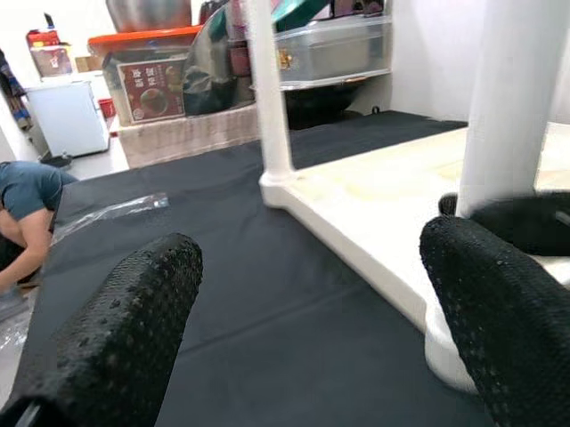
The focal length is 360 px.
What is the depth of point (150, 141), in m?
1.118
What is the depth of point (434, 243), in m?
0.092
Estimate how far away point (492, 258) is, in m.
0.073
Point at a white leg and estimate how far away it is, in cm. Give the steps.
Position in the image: (272, 117)
Endpoints: (256, 103), (283, 100)
Apparent span = √((283 - 256)² + (103 - 100)²) = 27 px
Actual span ≈ 3.4 cm
Depth = focal length × actual span / apparent span = 360 × 3.4 / 27 = 45.3 cm
